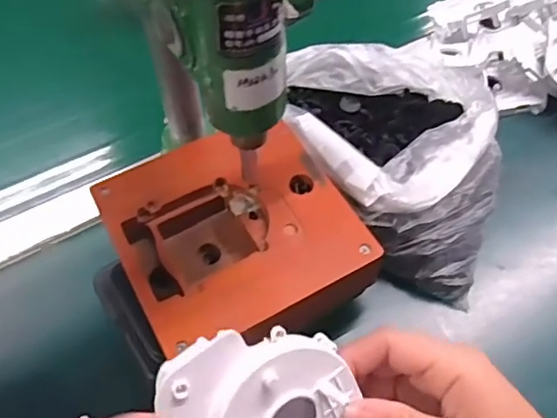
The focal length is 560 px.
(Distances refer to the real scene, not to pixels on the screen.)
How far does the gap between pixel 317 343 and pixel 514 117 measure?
37.8cm

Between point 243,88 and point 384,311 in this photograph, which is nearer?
point 243,88

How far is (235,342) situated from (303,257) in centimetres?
15.2

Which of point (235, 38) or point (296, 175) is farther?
point (296, 175)

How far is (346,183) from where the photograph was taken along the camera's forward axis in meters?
0.401

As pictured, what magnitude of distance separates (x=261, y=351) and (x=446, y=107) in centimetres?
33.8

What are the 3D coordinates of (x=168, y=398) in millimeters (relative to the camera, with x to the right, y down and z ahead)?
(-41, 70, 209)

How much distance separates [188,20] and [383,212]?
20.7cm

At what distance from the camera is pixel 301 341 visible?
23.3 centimetres

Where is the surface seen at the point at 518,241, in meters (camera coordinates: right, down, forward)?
(0.200, 0.027, 0.455)

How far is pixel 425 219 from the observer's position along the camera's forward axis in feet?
1.345

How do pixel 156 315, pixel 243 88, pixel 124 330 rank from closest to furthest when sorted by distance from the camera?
pixel 243 88
pixel 156 315
pixel 124 330

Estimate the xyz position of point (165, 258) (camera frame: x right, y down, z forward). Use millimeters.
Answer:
(-76, 34, 383)

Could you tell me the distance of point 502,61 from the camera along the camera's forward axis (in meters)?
0.530

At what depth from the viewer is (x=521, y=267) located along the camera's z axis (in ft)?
1.451

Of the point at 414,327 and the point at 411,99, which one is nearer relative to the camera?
the point at 414,327

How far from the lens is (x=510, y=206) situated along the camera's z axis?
0.475 m

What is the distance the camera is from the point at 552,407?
36.6cm

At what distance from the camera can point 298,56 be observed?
484 mm

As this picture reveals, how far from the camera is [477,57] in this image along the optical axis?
0.525 meters

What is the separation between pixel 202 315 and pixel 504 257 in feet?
0.840

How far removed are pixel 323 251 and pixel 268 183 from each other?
0.065 meters

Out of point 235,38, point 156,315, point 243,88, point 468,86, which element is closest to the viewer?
point 235,38
